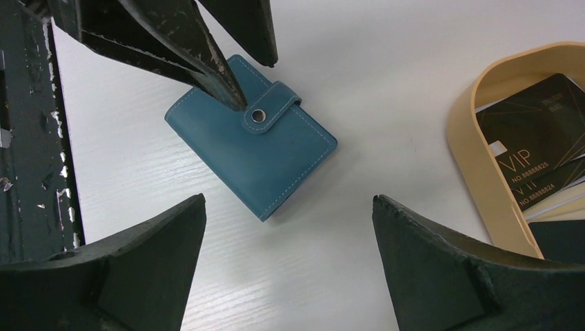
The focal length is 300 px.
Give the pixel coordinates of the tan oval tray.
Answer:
[469,158]

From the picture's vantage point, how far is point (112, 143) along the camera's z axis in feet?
0.755

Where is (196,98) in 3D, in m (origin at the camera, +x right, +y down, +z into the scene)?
(-0.067, -0.048, 0.212)

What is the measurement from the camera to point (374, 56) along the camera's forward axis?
9.21 inches

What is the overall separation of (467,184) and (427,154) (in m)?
0.033

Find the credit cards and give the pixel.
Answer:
(531, 138)

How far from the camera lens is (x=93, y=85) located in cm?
24.2

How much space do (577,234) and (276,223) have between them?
0.185 meters

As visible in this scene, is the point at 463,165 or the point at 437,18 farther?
the point at 437,18

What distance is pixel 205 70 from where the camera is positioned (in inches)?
4.92

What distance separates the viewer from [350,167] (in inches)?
8.50

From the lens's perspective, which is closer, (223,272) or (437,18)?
(223,272)

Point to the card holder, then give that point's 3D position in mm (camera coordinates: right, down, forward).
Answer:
(276, 162), at (-10, -3, 200)

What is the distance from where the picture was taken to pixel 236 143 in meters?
0.204

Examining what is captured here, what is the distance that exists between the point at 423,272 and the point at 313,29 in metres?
0.210

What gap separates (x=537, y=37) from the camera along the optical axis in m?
0.230

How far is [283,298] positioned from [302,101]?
142 millimetres

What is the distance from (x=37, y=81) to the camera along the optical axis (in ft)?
0.803

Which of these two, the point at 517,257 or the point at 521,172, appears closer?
the point at 517,257

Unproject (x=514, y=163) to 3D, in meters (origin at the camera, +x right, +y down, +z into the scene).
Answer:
(0.140, -0.002, 0.185)
